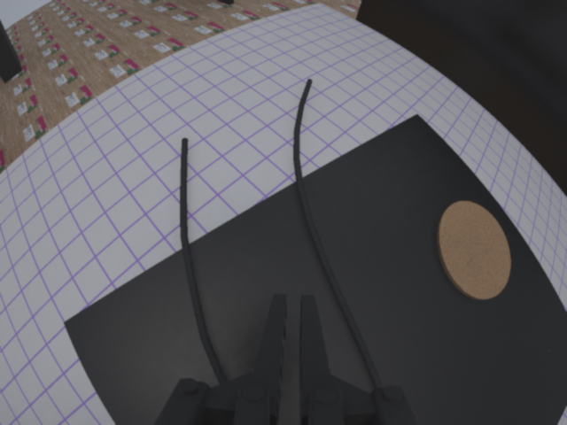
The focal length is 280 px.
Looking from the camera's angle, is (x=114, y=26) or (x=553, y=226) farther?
(x=114, y=26)

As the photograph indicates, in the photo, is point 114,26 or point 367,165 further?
point 114,26

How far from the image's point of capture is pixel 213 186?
0.678ft

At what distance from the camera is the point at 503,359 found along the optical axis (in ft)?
0.55

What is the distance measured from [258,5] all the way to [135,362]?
247.0 cm

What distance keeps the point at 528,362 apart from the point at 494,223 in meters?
0.14

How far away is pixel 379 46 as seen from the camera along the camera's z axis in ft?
1.10

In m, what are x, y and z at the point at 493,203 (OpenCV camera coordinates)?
(0.219, -0.010, 0.236)

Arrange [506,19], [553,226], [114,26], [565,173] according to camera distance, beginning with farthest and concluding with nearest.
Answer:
[114,26]
[565,173]
[506,19]
[553,226]

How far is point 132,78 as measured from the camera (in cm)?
25.4

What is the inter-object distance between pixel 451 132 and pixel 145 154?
12.41 inches

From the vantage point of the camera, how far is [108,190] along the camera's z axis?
19.5 cm

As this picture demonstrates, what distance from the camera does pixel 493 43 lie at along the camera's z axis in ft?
1.13

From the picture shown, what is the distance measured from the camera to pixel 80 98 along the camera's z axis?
4.049ft

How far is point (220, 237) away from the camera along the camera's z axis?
0.19 m

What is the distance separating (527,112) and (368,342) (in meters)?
0.54

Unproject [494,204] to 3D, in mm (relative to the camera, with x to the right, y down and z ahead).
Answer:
(220, -8, 236)

